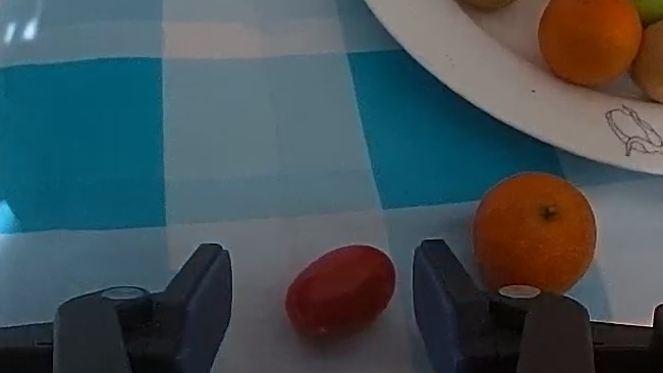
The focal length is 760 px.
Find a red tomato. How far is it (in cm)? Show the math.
Pixel: (339, 287)
Opposite edges: (288, 320), (394, 267)
Apparent size = sqrt((394 - 288)**2 + (320 - 267)**2) = 119 px
Real size ~ 2.8 cm
Distance = focal length * real size / apparent size = 760 * 2.8 / 119 = 17.9 cm
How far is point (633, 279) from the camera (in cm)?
19.1
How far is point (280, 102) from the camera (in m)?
0.22
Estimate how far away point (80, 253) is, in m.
0.18
